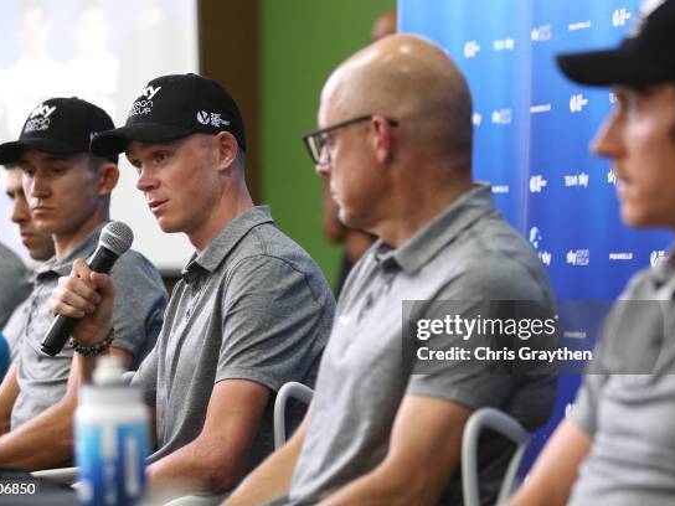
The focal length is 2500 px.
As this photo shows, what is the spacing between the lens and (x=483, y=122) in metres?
6.78

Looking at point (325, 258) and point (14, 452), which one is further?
point (325, 258)

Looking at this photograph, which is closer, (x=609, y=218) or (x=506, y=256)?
(x=506, y=256)

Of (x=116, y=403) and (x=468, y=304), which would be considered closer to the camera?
(x=116, y=403)

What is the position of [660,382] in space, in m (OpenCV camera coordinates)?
(0.38, 0.15, 2.91)

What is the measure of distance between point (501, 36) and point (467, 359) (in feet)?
10.4

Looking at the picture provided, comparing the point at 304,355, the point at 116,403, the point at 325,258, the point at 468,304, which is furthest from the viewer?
the point at 325,258

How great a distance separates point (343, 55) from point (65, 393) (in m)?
4.15

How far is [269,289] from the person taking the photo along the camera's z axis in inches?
197

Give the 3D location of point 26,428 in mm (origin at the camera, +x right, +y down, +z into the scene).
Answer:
(-730, 412, 5874)

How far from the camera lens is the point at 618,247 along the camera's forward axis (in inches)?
234

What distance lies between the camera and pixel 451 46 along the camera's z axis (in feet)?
23.0

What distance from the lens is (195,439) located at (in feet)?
16.2

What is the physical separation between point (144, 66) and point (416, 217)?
6.89 meters

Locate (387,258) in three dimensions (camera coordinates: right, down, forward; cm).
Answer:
(8, 1, 400)

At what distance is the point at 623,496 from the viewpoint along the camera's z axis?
9.65 feet

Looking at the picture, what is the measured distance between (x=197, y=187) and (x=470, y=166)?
1.41 m

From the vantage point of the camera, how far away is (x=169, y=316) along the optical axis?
5441 mm

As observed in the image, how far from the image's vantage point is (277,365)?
490 cm

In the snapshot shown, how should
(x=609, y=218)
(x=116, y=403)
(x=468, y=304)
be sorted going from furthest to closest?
1. (x=609, y=218)
2. (x=468, y=304)
3. (x=116, y=403)

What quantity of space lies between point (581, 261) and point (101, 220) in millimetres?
1306

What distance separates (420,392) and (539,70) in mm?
2913

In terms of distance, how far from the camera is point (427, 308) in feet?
12.3
